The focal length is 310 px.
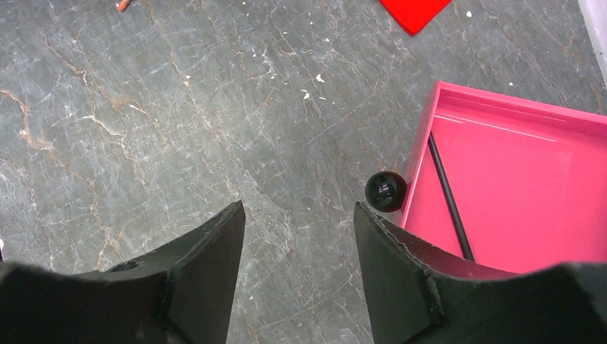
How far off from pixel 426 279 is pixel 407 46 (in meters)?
0.353

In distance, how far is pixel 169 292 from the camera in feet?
0.215

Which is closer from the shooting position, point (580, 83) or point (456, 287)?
point (456, 287)

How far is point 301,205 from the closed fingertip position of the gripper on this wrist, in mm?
182

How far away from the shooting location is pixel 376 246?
10.6 centimetres

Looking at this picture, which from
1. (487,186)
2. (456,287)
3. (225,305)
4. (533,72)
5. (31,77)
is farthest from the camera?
(533,72)

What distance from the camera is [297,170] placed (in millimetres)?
333

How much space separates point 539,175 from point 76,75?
431 mm

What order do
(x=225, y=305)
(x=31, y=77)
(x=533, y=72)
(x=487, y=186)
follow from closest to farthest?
(x=225, y=305), (x=487, y=186), (x=31, y=77), (x=533, y=72)

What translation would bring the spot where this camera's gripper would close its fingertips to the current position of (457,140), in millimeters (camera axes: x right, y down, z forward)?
(122, -42, 89)

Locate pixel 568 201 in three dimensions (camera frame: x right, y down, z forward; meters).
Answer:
(0.193, 0.021, 0.222)

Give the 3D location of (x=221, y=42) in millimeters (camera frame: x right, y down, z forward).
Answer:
(-87, -142, 335)

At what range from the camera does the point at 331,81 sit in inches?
13.59

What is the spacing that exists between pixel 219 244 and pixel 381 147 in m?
0.274

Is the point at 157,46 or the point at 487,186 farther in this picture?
the point at 157,46

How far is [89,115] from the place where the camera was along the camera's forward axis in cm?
31.5

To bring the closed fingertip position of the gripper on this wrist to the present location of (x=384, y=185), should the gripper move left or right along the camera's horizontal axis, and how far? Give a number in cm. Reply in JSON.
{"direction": "right", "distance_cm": 6.0}

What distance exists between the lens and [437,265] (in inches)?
2.91

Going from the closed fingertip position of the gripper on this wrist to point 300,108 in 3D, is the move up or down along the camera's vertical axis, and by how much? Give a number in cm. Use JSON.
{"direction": "up", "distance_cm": 8.7}

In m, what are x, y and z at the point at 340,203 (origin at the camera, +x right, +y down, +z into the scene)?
(0.042, 0.033, 0.336)

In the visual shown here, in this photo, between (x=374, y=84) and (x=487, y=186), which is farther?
(x=374, y=84)

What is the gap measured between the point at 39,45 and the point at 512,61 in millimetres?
527

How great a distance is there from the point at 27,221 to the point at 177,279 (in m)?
0.335

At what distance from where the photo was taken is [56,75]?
1.030ft

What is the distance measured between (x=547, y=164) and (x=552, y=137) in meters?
0.020

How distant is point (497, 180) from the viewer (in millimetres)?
232

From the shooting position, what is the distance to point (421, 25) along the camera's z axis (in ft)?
1.177
